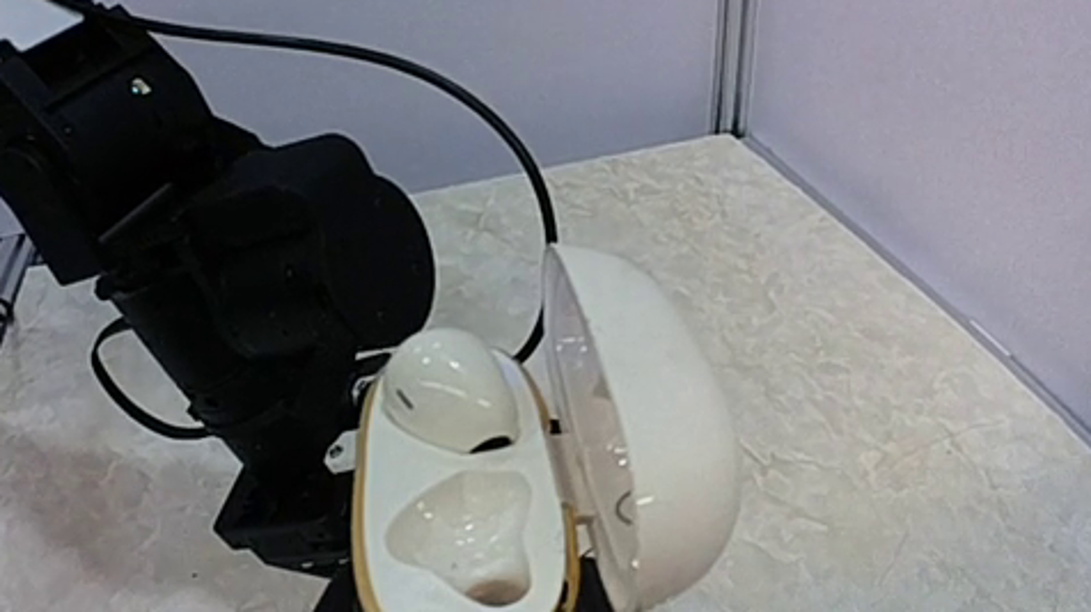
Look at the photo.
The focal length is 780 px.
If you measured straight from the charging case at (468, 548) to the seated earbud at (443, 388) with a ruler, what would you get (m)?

0.019m

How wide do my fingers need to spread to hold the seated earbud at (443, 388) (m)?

0.015m

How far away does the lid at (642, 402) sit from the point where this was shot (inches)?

2.7in

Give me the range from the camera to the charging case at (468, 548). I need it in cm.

7.2cm

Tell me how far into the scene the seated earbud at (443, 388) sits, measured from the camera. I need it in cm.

8.5cm

